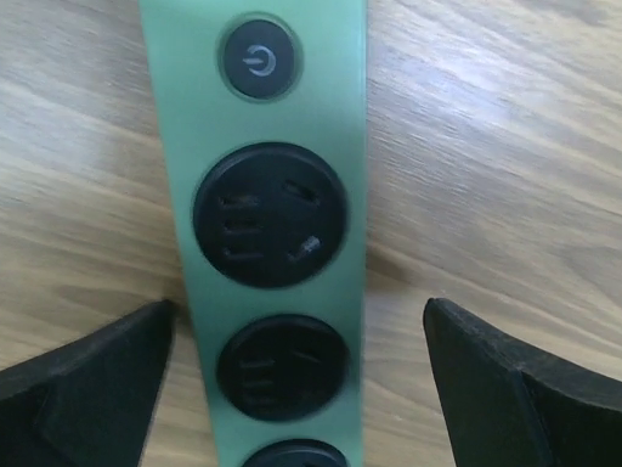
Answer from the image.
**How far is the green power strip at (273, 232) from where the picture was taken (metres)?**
about 0.113 m

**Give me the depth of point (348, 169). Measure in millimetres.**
about 113 mm

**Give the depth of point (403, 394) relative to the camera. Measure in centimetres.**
about 17.8 cm

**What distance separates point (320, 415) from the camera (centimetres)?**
about 14.0 cm

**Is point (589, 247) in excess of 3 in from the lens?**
yes

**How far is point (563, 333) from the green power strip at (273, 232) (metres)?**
about 0.129 m

